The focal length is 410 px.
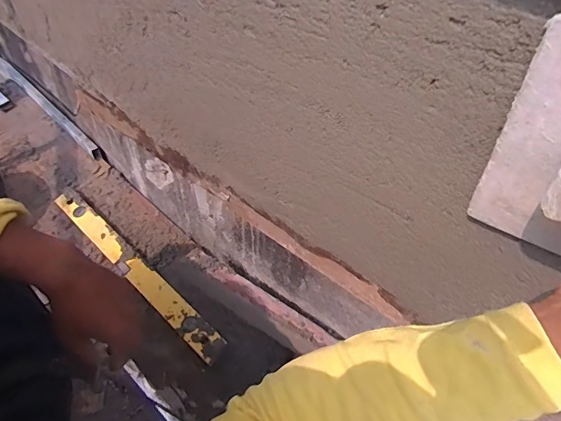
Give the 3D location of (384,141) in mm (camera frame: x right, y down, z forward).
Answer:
(97, -65, 381)

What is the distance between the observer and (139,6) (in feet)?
1.683

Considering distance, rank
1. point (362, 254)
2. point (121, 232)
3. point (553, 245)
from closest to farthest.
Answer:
point (553, 245) → point (362, 254) → point (121, 232)

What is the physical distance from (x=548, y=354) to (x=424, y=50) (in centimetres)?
22.0

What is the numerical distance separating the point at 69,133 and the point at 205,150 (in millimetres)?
742

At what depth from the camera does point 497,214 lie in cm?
33.3

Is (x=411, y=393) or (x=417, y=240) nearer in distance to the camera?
(x=411, y=393)

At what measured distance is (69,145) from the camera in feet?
3.874

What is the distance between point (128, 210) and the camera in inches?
39.85

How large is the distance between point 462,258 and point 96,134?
993 millimetres

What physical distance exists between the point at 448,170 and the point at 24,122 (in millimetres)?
1326

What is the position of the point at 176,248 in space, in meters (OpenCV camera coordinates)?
(-0.238, 0.086, 0.930)

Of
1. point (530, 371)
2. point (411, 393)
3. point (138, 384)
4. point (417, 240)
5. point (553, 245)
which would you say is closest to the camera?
point (530, 371)

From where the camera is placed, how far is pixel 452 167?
0.350m

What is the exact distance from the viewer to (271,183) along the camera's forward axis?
544 mm

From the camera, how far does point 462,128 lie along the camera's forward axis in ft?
1.064

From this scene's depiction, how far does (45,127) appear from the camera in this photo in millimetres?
1219

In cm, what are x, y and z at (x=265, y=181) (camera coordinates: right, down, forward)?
(-2.0, -3.9, 55.1)

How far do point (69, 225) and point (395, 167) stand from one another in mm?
868

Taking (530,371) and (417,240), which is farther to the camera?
(417,240)

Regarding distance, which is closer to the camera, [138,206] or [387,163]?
[387,163]

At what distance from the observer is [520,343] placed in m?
0.228

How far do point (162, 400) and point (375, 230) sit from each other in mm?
522
